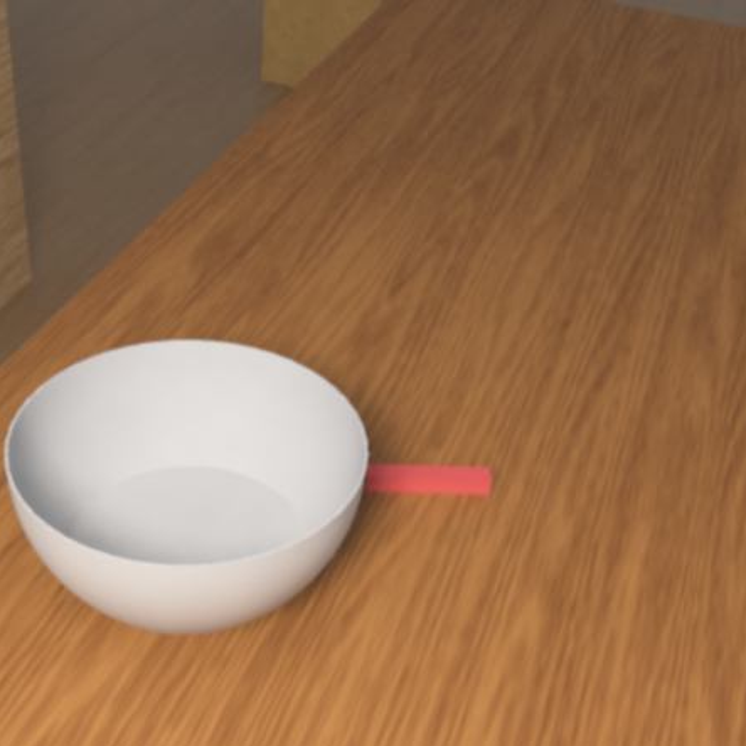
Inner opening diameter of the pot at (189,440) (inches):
9in
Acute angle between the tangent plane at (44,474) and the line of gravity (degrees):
22°
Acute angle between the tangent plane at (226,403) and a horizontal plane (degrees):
71°
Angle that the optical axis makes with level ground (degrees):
35°
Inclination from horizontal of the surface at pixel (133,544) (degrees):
0°
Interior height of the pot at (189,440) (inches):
4in
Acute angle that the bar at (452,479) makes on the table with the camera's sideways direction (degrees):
4°
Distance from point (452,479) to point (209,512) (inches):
7in
